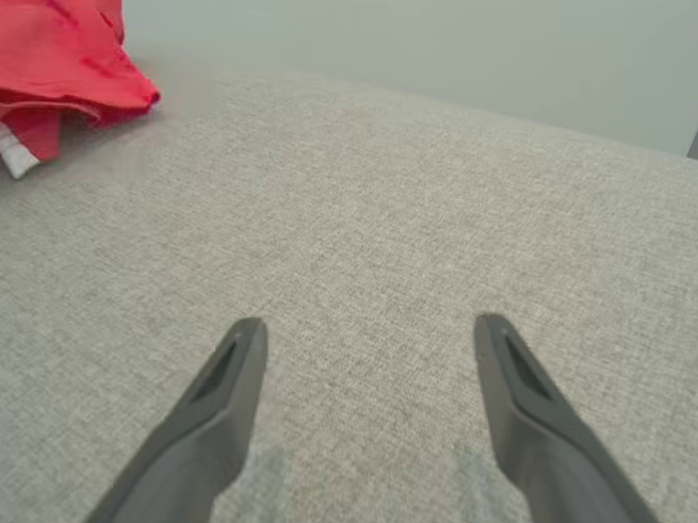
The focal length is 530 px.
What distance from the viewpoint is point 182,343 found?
0.507 ft

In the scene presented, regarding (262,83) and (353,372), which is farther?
(262,83)

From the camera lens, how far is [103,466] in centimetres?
12.4

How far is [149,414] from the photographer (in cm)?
13.5

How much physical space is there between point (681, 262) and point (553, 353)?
0.07m

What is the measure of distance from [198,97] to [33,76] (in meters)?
0.10

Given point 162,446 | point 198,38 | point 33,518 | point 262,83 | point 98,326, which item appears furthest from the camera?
point 198,38

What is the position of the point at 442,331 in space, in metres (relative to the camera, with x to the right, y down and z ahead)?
(0.028, 0.021, 0.154)

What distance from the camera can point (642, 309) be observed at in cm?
15.9

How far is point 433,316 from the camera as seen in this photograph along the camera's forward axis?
6.26 inches

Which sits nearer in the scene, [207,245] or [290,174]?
[207,245]

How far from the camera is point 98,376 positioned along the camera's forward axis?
14.6cm

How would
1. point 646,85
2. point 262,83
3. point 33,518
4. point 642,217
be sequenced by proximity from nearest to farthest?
point 33,518 → point 642,217 → point 262,83 → point 646,85

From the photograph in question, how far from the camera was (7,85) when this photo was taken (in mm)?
231

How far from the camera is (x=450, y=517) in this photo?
0.11 metres

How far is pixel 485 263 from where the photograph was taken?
0.18m

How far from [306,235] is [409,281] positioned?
0.04 meters

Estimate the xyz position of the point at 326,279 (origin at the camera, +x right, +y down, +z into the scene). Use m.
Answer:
(-0.007, 0.007, 0.175)

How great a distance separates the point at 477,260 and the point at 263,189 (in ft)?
0.32

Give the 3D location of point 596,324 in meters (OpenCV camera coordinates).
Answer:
(0.074, 0.019, 0.155)

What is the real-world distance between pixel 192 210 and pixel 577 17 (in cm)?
48.3

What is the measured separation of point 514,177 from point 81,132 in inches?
8.74

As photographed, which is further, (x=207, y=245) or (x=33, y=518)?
(x=207, y=245)
